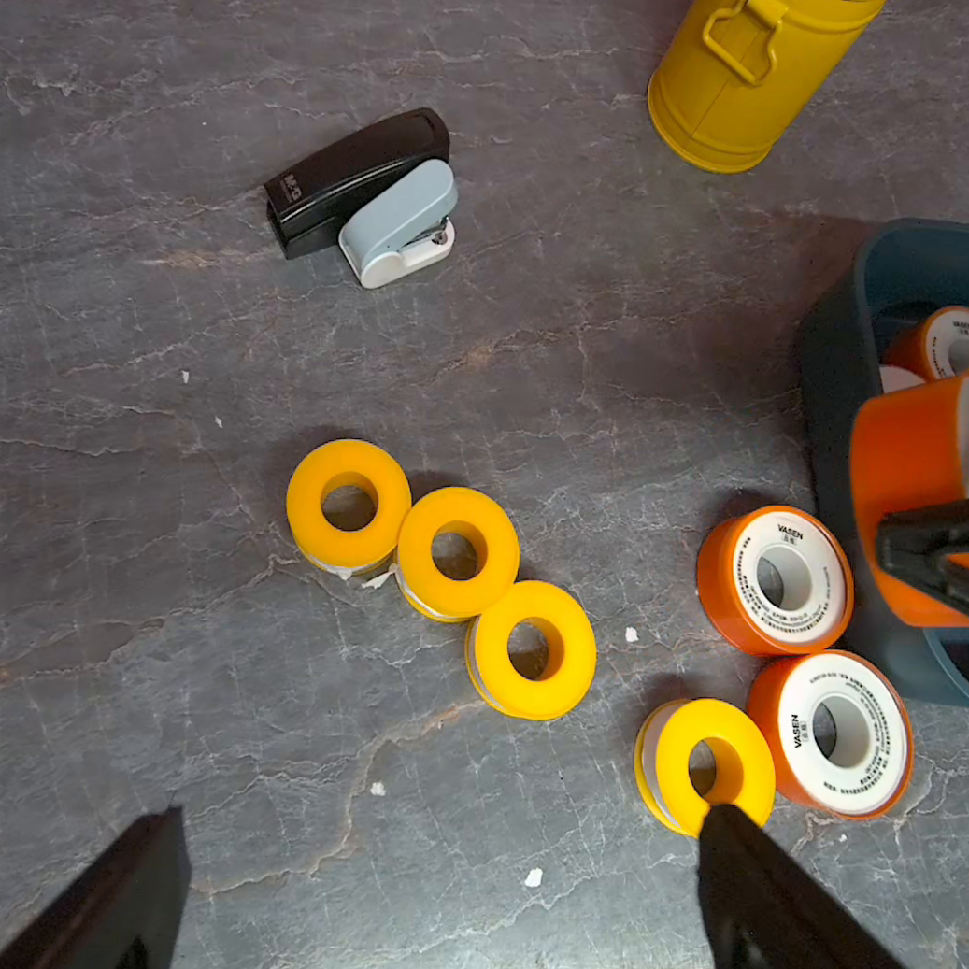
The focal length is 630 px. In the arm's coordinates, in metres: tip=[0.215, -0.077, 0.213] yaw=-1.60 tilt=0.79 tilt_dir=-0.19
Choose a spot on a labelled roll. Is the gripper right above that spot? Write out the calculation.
Labelled roll: at (772, 571)
Where the gripper would land: (367, 747)
Gap right in the picture ≈ 0.217 m
Gap up in the picture ≈ 0.081 m
Picture right, in the arm's axes = (cos(yaw), sin(yaw)) = (cos(-1.60), sin(-1.60)) = (-0.029, -1.000)
Picture up, in the arm's axes = (-sin(yaw), cos(yaw)) = (1.000, -0.029)
Move = gap right · picture right + gap up · picture up = 0.217 · (-0.029, -1.000) + 0.081 · (1.000, -0.029) = (0.075, -0.219) m
Goal = tip + move = (0.215, -0.077) + (0.075, -0.219) = (0.290, -0.296) m
Length of the move = √(0.075² + (-0.219)²) = 0.231 m
Lined up (within 0.02 m)? 0.231 ≥ 0.02, so no
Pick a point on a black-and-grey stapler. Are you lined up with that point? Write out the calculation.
Black-and-grey stapler: at (354, 170)
Where the gripper would land: (367, 747)
Gap right in the picture ≈ -0.018 m
Gap up in the picture ≈ 0.262 m
Picture right, in the arm's axes = (cos(yaw), sin(yaw)) = (cos(-1.60), sin(-1.60)) = (-0.029, -1.000)
Picture up, in the arm's axes = (-sin(yaw), cos(yaw)) = (1.000, -0.029)
Move = gap right · picture right + gap up · picture up = -0.018 · (-0.029, -1.000) + 0.262 · (1.000, -0.029) = (0.263, 0.010) m
Goal = tip + move = (0.215, -0.077) + (0.263, 0.010) = (0.478, -0.067) m
Length of the move = √(0.263² + 0.010²) = 0.263 m
Lined up (within 0.02 m)? 0.263 ≥ 0.02, so no
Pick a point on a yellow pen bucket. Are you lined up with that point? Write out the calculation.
Yellow pen bucket: at (765, 34)
Where the gripper would land: (367, 747)
Gap right in the picture ≈ 0.193 m
Gap up in the picture ≈ 0.331 m
Picture right, in the arm's axes = (cos(yaw), sin(yaw)) = (cos(-1.60), sin(-1.60)) = (-0.029, -1.000)
Picture up, in the arm's axes = (-sin(yaw), cos(yaw)) = (1.000, -0.029)
Move = gap right · picture right + gap up · picture up = 0.193 · (-0.029, -1.000) + 0.331 · (1.000, -0.029) = (0.325, -0.203) m
Goal = tip + move = (0.215, -0.077) + (0.325, -0.203) = (0.540, -0.280) m
Length of the move = √(0.325² + (-0.203)²) = 0.383 m
Lined up (within 0.02 m)? 0.383 ≥ 0.02, so no
